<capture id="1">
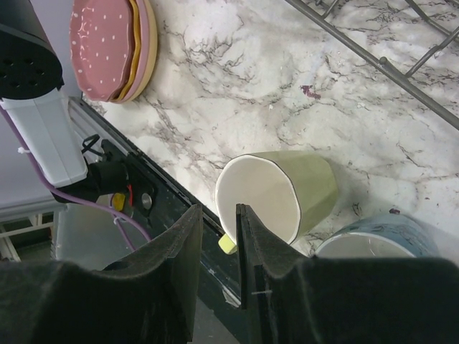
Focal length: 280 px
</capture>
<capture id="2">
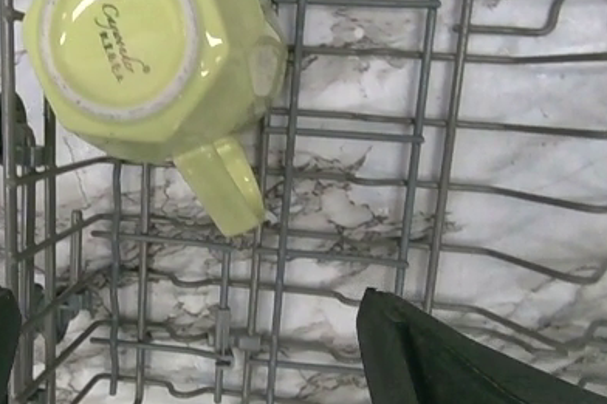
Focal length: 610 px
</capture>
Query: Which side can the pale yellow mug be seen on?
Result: left
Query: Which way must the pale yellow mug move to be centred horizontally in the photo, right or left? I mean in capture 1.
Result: left
